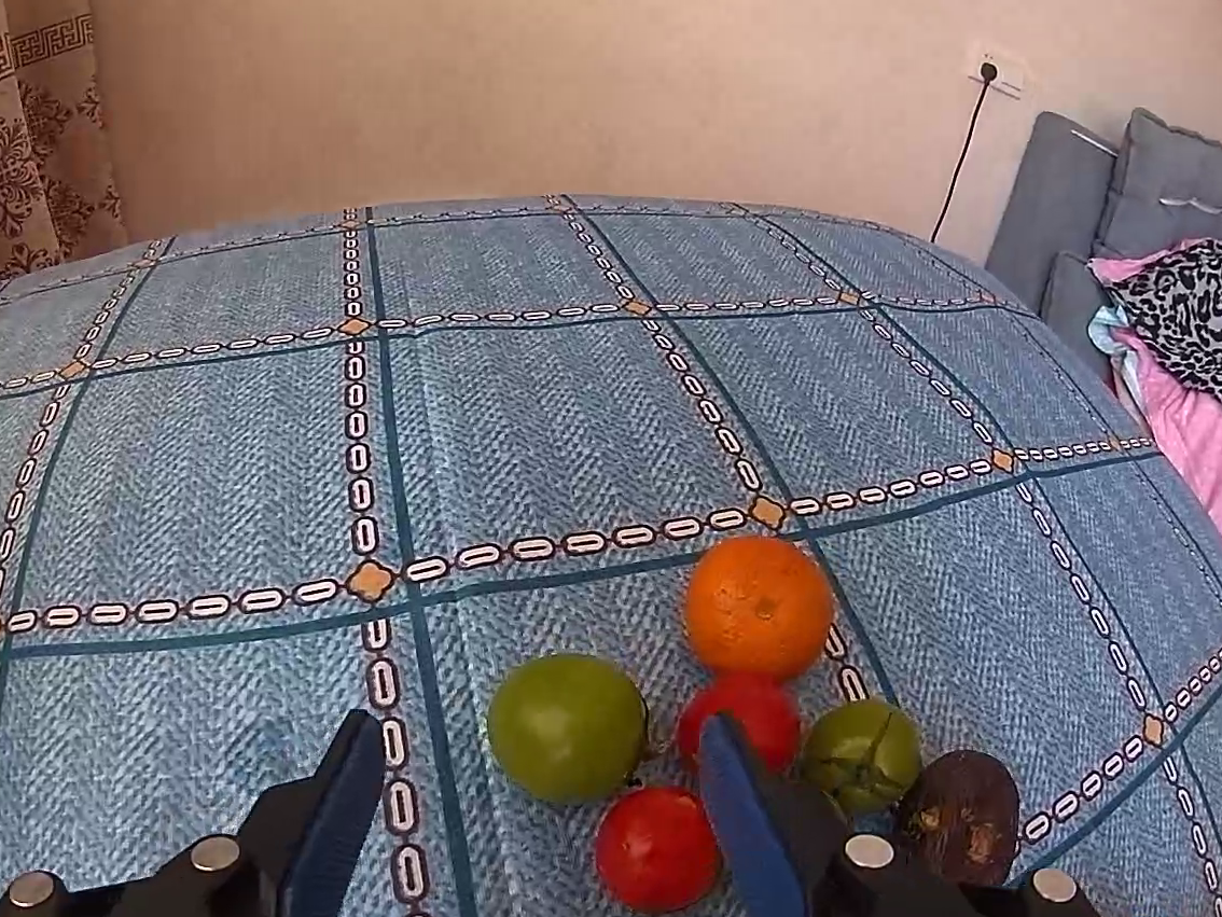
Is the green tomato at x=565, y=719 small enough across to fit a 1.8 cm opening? no
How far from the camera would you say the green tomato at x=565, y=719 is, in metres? 0.130 m
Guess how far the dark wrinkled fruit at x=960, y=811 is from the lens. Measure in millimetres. 124 mm
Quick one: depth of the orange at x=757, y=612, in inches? 6.0 in
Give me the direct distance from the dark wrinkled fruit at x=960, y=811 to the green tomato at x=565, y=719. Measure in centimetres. 9.7 cm
